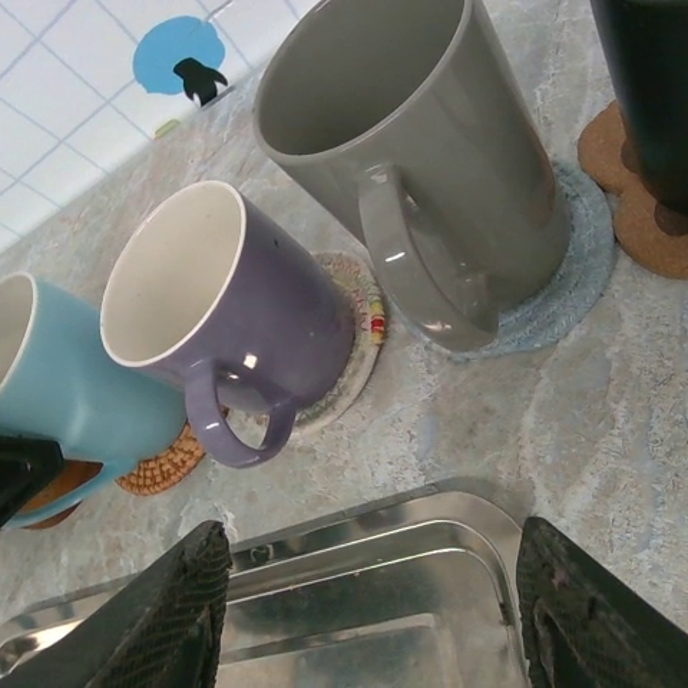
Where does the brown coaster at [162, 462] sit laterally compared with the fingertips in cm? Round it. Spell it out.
left by twelve centimetres

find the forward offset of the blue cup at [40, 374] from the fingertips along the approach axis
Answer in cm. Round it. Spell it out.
fourteen centimetres

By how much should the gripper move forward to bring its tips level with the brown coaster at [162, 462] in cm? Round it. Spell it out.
nineteen centimetres

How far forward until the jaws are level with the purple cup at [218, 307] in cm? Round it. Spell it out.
twelve centimetres

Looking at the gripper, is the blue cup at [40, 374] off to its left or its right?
left

